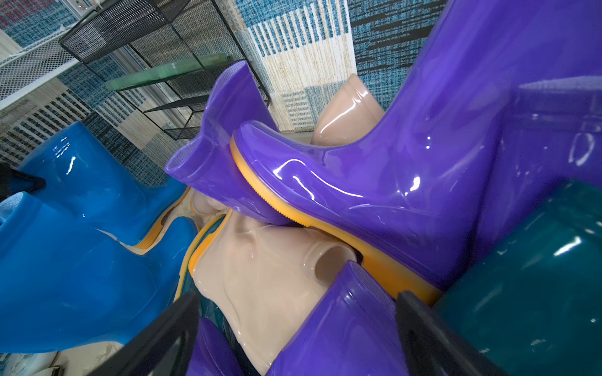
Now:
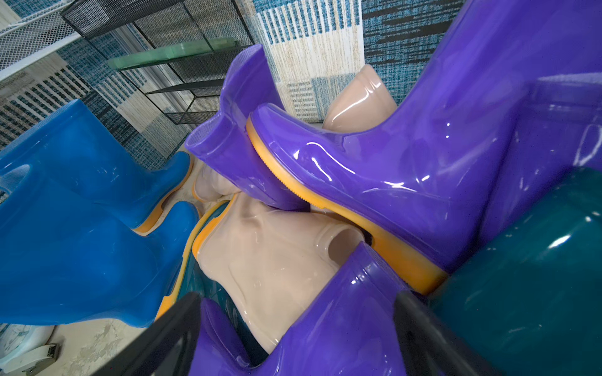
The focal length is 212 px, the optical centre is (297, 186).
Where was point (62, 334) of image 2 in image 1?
[66, 355]
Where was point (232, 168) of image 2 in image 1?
[216, 189]
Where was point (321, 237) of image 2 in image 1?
[308, 255]
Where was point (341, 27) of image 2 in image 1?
[331, 36]
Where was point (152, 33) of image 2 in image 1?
[148, 53]
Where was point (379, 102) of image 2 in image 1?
[367, 111]
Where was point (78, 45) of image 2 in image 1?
[78, 69]
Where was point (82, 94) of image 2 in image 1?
[83, 116]
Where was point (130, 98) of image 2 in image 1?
[130, 117]
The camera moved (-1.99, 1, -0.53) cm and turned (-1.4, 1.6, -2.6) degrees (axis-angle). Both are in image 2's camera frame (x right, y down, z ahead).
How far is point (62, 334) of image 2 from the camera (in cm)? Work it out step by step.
Match in image 1: (66, 355)
Lens distortion: small, but non-square pixels can throw off triangulation
Depth by eye ≈ 44.2 cm
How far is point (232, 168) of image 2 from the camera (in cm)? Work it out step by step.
Match in image 1: (216, 189)
Lens distortion: small
Without the rotation = (216, 189) rotated by (1.4, -1.6, 2.6) degrees = (209, 180)
Parallax in x = 209 - 232 = -23 px
Pixels from centre = 209 - 297 = -88 px
Depth = (focal length * move right - pixels from centre * move ahead) / parallax = (212 * (-1.99) - (-88) * (-0.53)) / (-23) = (-421.88 - 46.64) / (-23) = -468.52 / (-23) = 20.4 cm
